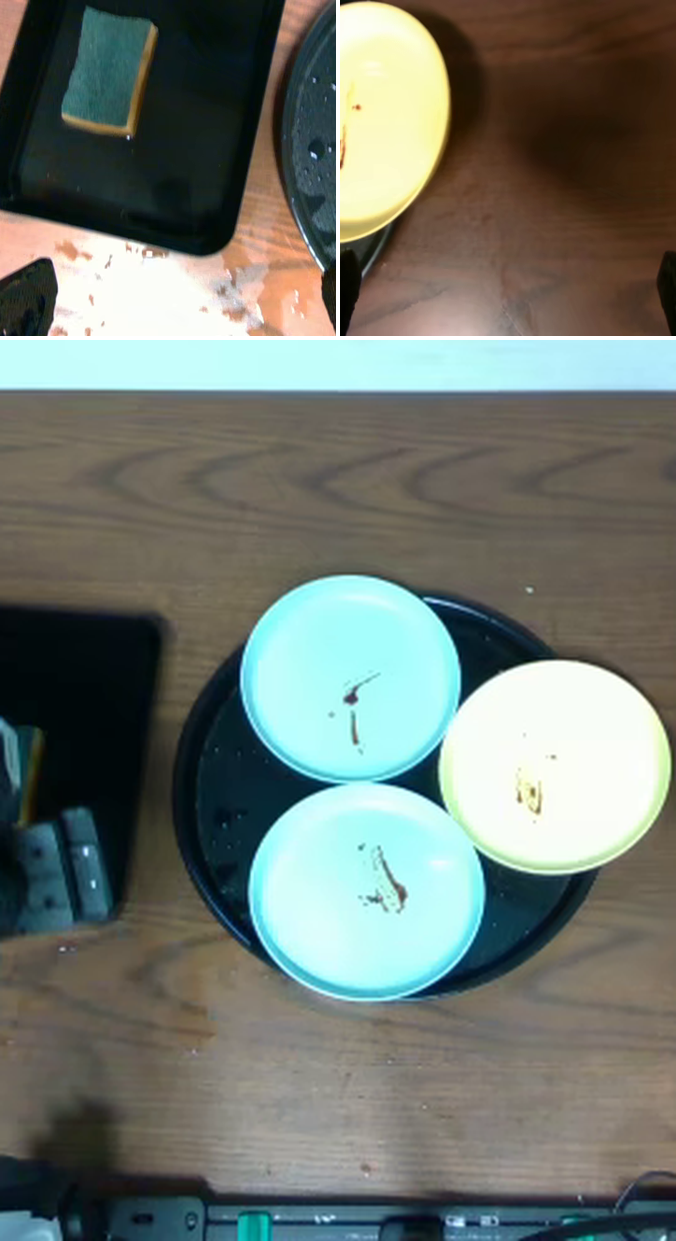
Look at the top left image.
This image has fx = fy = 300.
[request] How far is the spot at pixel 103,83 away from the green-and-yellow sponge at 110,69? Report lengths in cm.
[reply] approx. 1.2 centimetres
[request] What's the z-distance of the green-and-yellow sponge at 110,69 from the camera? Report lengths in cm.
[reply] approx. 23.6 centimetres
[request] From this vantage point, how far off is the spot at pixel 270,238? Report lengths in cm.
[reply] approx. 25.1 centimetres
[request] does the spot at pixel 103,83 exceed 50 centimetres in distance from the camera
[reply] no
